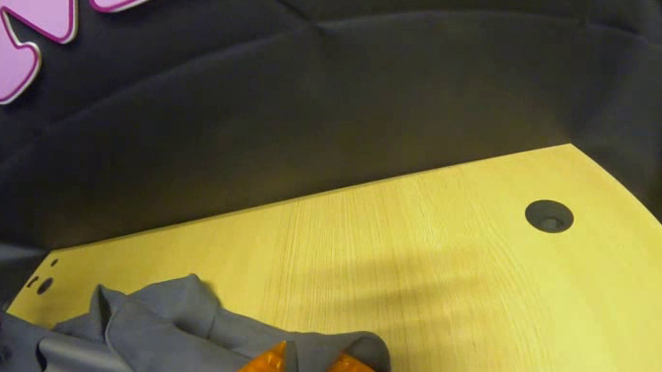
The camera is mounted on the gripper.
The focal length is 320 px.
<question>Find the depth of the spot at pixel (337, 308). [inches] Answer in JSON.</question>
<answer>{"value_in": 9.2}</answer>
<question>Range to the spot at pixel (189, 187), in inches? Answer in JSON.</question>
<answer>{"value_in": 13.8}</answer>
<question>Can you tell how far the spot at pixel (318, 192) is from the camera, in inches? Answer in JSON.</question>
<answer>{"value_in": 15.2}</answer>
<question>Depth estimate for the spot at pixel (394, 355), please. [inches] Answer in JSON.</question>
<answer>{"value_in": 7.2}</answer>
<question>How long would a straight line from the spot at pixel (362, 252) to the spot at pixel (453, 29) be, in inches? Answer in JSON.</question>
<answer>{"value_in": 10.1}</answer>
